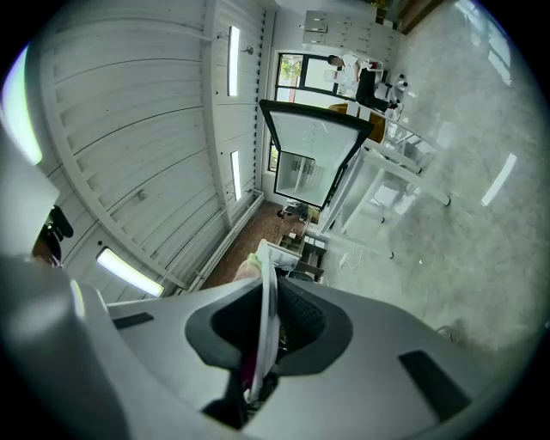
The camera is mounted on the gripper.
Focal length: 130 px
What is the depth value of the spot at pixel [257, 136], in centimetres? 358.2 centimetres.
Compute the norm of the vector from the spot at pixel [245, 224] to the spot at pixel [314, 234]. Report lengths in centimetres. 221.7 centimetres.
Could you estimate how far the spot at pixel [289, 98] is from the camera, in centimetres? 276.4 centimetres.
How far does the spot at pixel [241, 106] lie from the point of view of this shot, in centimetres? 241.8 centimetres.
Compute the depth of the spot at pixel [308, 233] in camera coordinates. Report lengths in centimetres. 363.4 centimetres.
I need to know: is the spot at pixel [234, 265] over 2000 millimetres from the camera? Yes.
